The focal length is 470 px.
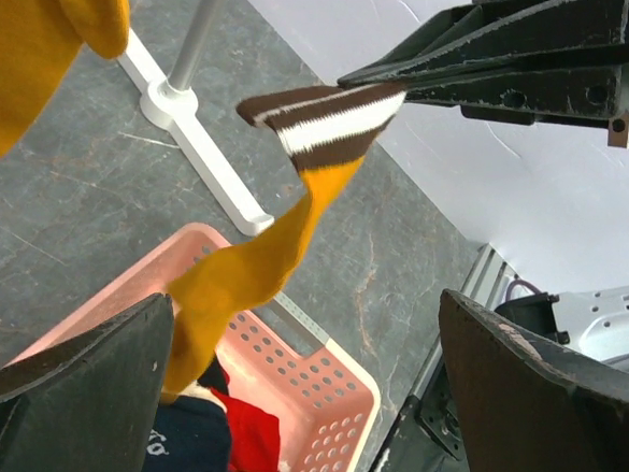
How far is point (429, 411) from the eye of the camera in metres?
0.503

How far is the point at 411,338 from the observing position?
56.6cm

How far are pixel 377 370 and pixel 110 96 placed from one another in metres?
0.413

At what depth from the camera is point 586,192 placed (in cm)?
69.5

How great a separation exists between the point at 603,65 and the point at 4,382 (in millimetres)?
224

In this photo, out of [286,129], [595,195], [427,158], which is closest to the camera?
[286,129]

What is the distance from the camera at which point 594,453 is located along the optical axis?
0.067 m

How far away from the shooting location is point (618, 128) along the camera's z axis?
21.0cm

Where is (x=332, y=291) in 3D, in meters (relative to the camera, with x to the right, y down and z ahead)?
(0.021, 0.064, 0.532)

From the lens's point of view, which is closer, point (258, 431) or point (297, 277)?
point (258, 431)

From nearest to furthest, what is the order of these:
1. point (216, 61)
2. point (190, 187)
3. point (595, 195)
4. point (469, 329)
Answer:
point (469, 329)
point (190, 187)
point (216, 61)
point (595, 195)

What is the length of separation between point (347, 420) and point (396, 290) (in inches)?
9.65

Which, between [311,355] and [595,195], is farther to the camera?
[595,195]

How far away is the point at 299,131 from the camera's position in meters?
0.190

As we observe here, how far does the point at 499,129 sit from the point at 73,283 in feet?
2.039

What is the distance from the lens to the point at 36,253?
1.194 feet

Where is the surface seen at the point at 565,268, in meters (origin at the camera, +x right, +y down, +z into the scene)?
(0.411, 0.053, 0.761)

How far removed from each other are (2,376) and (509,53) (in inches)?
8.35

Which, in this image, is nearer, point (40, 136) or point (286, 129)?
point (286, 129)

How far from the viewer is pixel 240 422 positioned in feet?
1.166

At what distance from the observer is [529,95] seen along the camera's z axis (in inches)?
8.11

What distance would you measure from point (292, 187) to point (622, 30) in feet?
1.435

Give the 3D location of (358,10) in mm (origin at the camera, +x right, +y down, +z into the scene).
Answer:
(69, -354, 732)
